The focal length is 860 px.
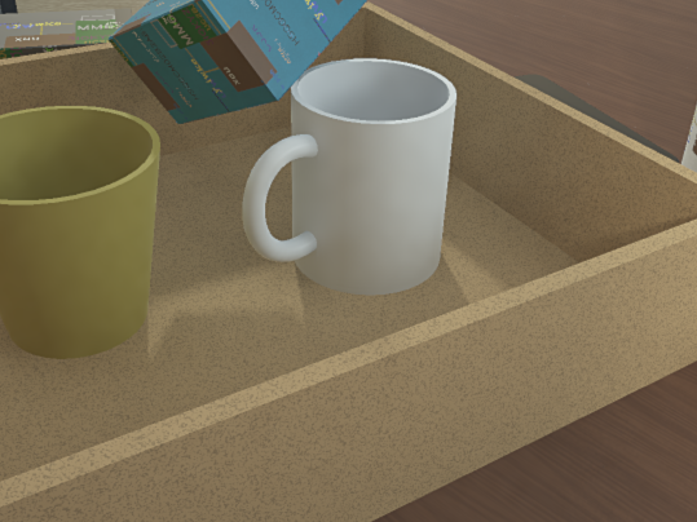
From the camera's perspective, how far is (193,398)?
349mm

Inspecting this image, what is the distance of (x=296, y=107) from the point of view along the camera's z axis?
0.38 metres

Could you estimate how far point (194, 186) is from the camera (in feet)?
1.62

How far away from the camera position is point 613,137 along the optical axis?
0.40 metres

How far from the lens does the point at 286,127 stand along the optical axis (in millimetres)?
560

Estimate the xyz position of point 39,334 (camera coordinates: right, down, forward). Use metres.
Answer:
(-0.127, 0.030, 0.357)

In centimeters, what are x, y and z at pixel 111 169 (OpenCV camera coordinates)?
(-10.6, -4.1, 38.8)

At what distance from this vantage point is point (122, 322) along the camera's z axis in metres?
0.37

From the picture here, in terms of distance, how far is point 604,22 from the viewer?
0.77 metres

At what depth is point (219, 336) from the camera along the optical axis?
382 mm

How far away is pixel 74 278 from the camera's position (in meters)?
0.34
